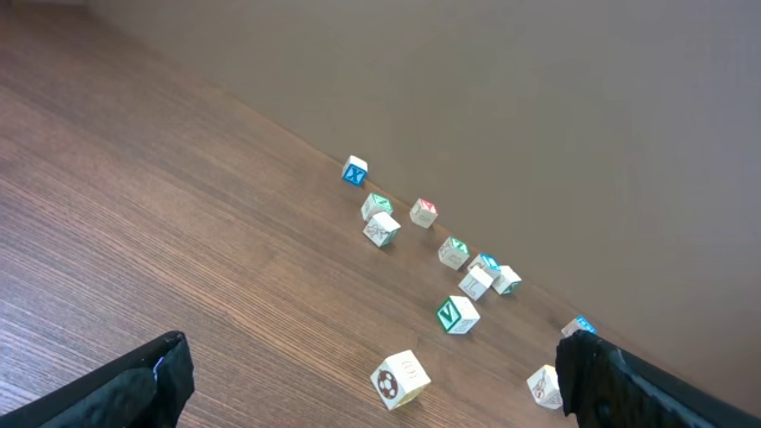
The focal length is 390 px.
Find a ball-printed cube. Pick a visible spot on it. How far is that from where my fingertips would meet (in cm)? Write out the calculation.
Where the fingertips would meet: pixel (378, 351), depth ≈ 9.5 cm
Ball-printed cube: pixel (400, 379), depth ≈ 29.2 cm
Forward = object depth − fingertip depth = 29.2 − 9.5 = 19.7 cm
Right of the fingertips ≈ 1.5 cm
Down from the fingertips ≈ 9.1 cm
Straight-line distance = √(forward² + right² + down²) = √(19.7² + 1.5² + 9.1²) = 21.8 cm
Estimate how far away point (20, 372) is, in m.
0.195
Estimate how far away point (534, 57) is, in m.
0.517
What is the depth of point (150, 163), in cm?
37.4
